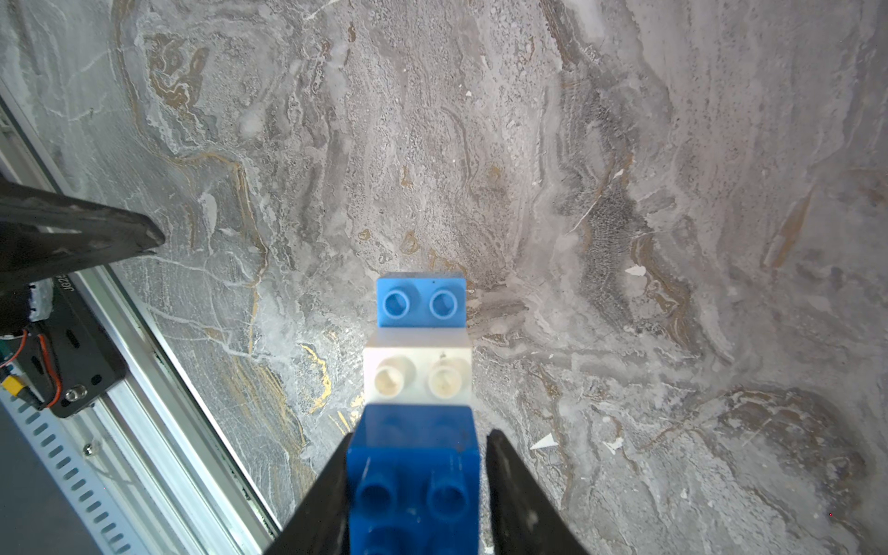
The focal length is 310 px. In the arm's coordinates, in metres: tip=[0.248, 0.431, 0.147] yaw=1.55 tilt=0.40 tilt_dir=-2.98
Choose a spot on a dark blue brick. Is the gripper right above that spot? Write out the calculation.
Dark blue brick: pixel (414, 480)
Going straight down, the gripper lands at: (428, 451)
Gap right in the image ≈ -0.002 m
Gap up in the image ≈ 0.005 m (as if seen from straight overhead; perspective puts the point's pixel below the landing spot)
Image right, in the arm's axes = (cos(yaw), sin(yaw)) = (cos(1.55), sin(1.55)) = (0.021, 1.000)
Image up, in the arm's axes = (-sin(yaw), cos(yaw)) = (-1.000, 0.021)
Move = gap right × image right + gap up × image up = -0.002 × (0.021, 1.000) + 0.005 × (-1.000, 0.021) = (-0.005, -0.002) m
New position = tip + move = (0.248, 0.431) + (-0.005, -0.002) = (0.243, 0.429) m
Distance to move = √((-0.005)² + (-0.002)²) = 0.005 m
Lined up (within 0.02 m)? 0.005 < 0.02, so yes
